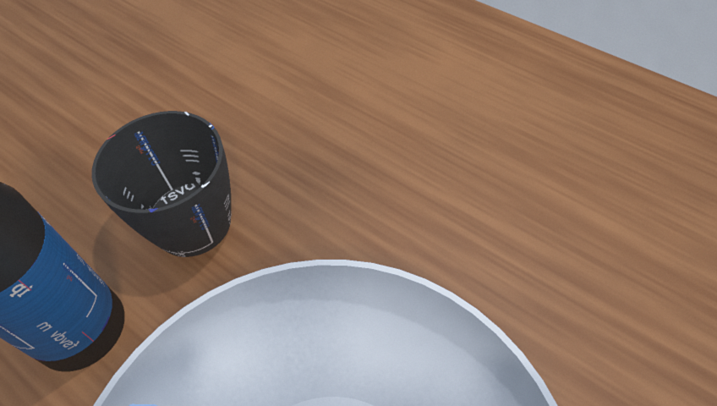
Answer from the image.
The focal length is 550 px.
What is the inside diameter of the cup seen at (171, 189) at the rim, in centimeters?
5
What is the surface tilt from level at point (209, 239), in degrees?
77
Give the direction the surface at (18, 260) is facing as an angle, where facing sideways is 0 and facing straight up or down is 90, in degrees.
0
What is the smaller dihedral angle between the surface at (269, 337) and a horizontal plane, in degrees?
40
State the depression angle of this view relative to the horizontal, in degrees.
56
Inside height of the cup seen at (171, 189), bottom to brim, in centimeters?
5
